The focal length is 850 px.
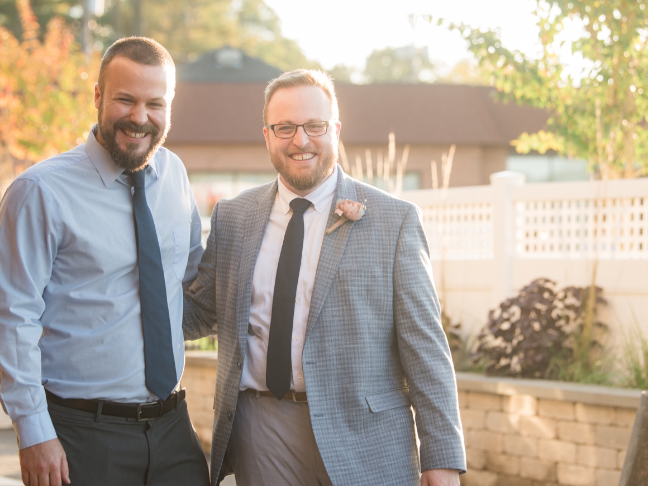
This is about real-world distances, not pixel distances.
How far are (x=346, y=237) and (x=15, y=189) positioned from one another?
103cm

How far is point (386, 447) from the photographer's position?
2671 mm

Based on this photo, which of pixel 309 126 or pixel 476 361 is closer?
pixel 309 126

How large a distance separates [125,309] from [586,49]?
21.7 ft

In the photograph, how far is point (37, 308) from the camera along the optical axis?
8.05 feet

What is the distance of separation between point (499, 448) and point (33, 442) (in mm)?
3935

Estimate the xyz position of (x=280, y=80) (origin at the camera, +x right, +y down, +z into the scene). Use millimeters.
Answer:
(-143, -535, 2794)

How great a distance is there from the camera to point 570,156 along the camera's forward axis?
8815mm

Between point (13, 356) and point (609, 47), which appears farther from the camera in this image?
point (609, 47)

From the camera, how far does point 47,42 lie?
16.2m

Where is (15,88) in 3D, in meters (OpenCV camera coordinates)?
(-5.87, -2.94, 16.00)

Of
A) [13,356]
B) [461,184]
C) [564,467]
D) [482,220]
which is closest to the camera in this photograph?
[13,356]

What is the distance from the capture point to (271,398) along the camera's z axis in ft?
8.98

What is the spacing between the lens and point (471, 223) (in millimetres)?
7285

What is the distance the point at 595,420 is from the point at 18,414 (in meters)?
3.88

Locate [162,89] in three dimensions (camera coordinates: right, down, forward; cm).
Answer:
(-51, -48, 265)

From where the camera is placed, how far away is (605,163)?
23.3 feet

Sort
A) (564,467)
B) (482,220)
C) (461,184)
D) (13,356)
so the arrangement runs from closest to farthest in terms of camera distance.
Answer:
(13,356) → (564,467) → (482,220) → (461,184)

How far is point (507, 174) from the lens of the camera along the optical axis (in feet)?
23.3

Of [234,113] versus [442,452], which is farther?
[234,113]

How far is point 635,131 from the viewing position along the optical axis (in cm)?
816

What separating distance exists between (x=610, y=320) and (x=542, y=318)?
0.50m

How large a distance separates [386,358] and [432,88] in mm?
21881
